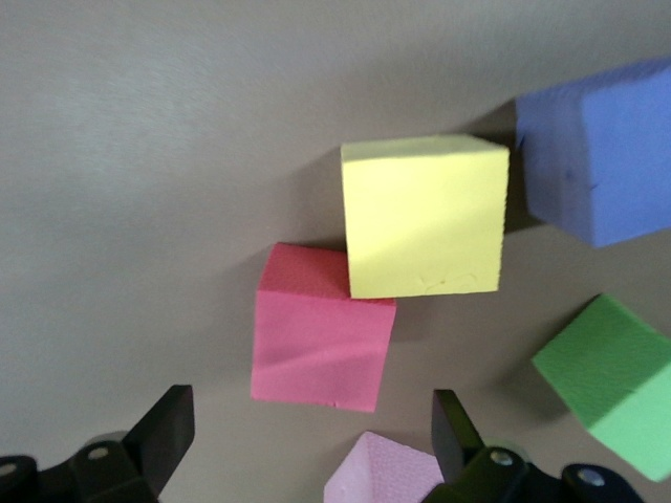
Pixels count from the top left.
**If a sideways scanning beam hits the yellow block @ (425, 215) after the red block @ (320, 335), is it travelling toward the left or right?**
right

**In the camera image, is it false that the yellow block @ (425, 215) isn't on the red block @ (320, 335)'s right?**
yes

